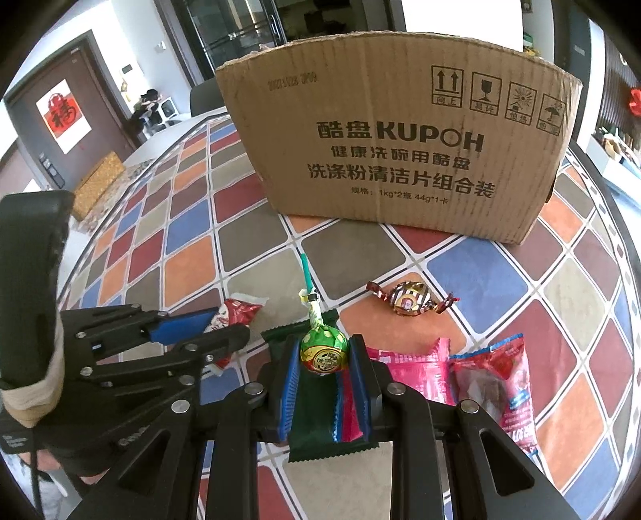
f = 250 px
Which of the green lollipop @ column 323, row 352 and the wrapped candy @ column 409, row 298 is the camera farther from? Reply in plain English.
Farther: the wrapped candy
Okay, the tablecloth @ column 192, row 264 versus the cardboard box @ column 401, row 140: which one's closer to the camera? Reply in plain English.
The cardboard box is closer to the camera.
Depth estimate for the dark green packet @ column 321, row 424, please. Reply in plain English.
About 12.3 cm from the camera.
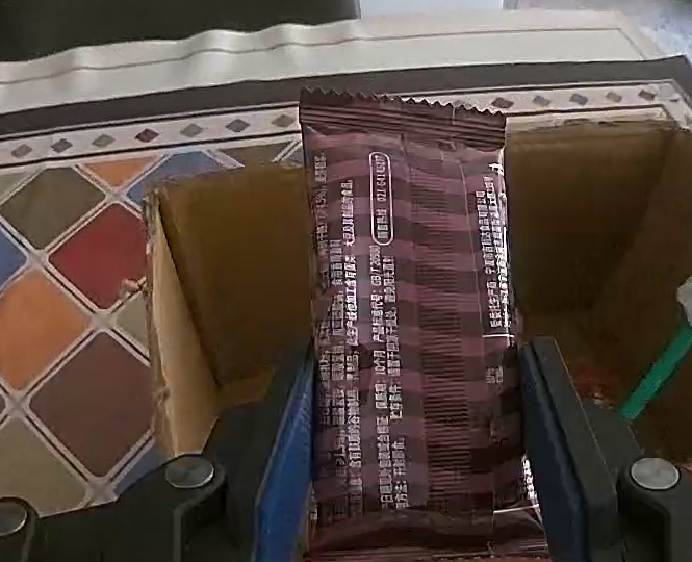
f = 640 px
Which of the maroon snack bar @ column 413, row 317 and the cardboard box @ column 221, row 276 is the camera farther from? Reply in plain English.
Farther: the cardboard box
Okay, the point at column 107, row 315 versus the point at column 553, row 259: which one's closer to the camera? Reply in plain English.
The point at column 553, row 259 is closer to the camera.
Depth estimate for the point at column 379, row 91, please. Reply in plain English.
About 51.0 cm from the camera.
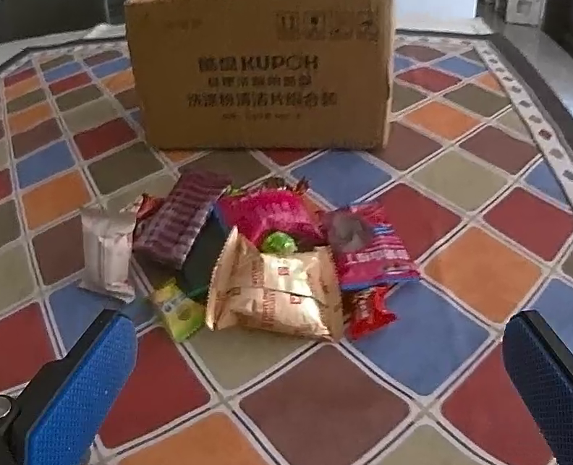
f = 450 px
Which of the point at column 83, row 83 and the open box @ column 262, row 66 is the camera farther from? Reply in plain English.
Farther: the point at column 83, row 83
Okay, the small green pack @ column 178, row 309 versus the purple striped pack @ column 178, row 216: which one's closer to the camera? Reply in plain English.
The small green pack is closer to the camera.
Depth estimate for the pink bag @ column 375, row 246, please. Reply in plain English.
About 28.7 cm from the camera.
